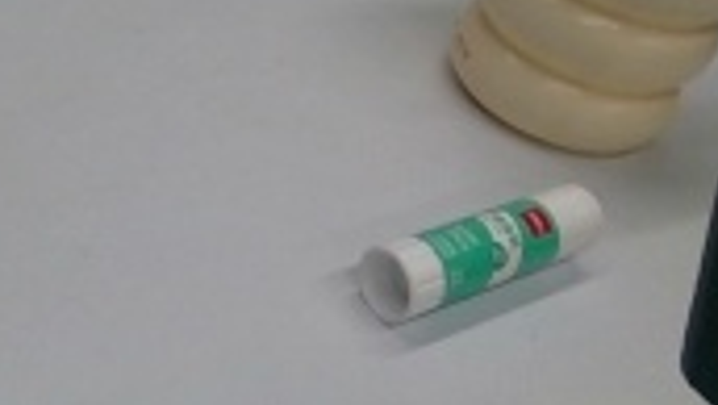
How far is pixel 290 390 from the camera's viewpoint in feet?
0.879

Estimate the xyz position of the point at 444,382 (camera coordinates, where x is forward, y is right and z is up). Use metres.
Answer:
(0.291, 0.025, -0.056)

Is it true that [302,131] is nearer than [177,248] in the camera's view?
No

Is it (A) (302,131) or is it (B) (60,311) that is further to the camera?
(A) (302,131)

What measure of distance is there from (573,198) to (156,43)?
180mm

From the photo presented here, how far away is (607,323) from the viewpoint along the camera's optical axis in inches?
13.35

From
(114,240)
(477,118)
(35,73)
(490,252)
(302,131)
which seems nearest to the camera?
(114,240)

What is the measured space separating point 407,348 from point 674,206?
0.557ft

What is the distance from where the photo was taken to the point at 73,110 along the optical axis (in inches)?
13.03

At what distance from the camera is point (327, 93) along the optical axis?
394 mm

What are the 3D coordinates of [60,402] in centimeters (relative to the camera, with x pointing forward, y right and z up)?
(23.7, -8.1, -5.5)

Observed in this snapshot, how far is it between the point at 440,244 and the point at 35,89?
162 millimetres

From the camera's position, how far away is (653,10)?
36.7cm

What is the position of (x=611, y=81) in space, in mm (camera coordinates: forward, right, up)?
(388, 99, 49)

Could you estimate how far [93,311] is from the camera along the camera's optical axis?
26.4cm

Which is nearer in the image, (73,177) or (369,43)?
(73,177)

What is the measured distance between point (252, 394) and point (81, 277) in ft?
0.211

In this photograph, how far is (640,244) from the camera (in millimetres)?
383

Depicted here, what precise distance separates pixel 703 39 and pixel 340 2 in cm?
16.6

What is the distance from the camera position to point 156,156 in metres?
0.326

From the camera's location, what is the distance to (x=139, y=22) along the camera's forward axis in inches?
15.33

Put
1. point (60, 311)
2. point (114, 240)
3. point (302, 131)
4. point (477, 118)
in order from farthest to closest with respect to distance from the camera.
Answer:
1. point (477, 118)
2. point (302, 131)
3. point (114, 240)
4. point (60, 311)

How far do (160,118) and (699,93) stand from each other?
11.61 inches
